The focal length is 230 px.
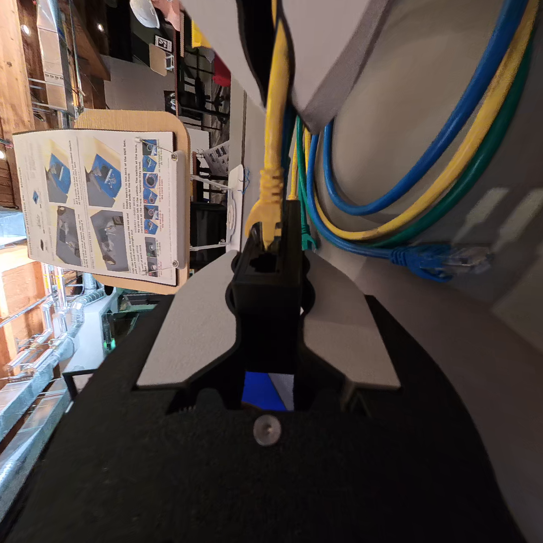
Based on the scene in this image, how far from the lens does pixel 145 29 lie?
138.72 inches

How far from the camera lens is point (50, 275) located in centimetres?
418.0

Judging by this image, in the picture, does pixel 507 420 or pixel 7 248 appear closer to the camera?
pixel 507 420

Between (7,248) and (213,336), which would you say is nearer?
(213,336)

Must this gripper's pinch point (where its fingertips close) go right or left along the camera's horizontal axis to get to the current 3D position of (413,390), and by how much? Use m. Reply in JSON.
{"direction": "right", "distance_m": 0.039}

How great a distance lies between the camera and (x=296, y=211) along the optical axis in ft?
0.41

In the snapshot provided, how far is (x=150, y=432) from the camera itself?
49mm

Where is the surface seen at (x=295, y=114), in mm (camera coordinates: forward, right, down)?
(83, 9, -57)

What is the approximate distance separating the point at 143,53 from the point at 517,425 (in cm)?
495.6

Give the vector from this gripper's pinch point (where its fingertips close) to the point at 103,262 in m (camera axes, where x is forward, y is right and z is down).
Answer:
(0.345, -0.359, -0.010)

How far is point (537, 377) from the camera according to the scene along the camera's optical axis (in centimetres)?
8.2

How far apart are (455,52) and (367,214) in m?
0.08

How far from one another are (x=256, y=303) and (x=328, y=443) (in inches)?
1.80

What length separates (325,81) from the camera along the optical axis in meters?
0.07

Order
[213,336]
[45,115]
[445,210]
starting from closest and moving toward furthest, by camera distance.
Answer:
1. [213,336]
2. [445,210]
3. [45,115]

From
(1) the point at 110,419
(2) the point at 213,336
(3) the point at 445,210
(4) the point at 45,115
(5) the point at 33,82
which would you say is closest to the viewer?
(1) the point at 110,419

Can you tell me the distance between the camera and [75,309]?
4325 millimetres

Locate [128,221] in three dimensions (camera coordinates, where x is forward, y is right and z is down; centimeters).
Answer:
(45.2, -28.4, -10.0)

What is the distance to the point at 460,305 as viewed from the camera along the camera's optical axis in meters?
0.10

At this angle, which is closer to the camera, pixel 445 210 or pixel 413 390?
pixel 413 390

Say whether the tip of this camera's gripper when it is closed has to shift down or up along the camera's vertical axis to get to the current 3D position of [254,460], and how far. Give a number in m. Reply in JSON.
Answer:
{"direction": "down", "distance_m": 0.047}

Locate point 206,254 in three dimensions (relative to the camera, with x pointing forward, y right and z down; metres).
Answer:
(1.858, -0.527, -0.142)

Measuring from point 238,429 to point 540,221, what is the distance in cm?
11.9

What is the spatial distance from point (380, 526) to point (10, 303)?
570.6 centimetres

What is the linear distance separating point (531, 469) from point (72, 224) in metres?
0.68

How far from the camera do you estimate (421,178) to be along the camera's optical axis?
0.395 feet

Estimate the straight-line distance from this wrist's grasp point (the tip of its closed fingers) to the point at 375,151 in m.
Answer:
0.10
